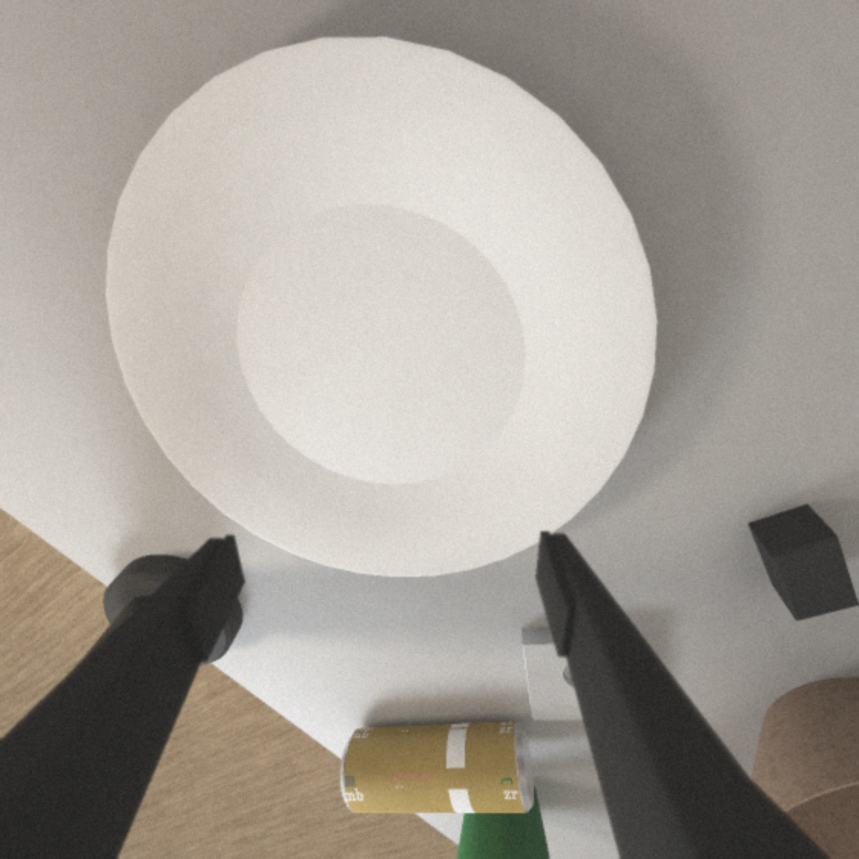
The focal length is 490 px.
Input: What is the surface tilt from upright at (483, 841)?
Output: 9 degrees
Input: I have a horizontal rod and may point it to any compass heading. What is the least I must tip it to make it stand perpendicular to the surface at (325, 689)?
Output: 90 degrees
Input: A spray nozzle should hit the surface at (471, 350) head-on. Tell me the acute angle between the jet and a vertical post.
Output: 0 degrees
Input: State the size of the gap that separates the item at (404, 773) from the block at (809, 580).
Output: 19.1 cm
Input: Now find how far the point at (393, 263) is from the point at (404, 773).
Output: 33.8 cm
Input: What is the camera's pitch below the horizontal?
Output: 61 degrees
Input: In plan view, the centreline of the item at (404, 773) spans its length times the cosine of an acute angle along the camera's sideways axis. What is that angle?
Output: 15 degrees
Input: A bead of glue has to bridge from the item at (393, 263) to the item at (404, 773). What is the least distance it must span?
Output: 15.4 cm
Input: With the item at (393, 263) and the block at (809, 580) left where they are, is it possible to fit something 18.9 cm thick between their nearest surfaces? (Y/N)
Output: N
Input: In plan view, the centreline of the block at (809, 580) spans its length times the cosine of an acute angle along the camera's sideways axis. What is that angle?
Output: 59 degrees
